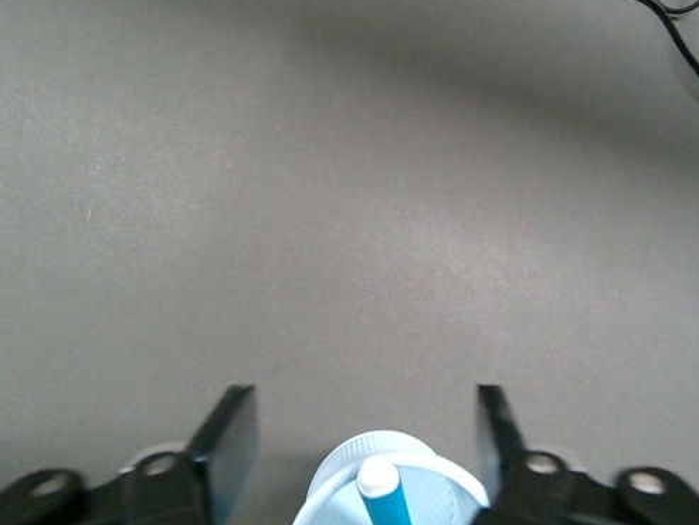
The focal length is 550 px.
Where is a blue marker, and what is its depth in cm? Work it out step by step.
Location: (389, 522)
Edges: (369, 515), (408, 505)
Apparent size = √((408 − 369)² + (515 − 505)²) = 40 px
Actual size ≈ 1.5 cm
Distance = focal length × actual size / apparent size = 550 × 1.5 / 40 = 20.6 cm
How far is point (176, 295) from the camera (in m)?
0.308
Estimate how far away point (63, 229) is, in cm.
30.9
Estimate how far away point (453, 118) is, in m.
0.359
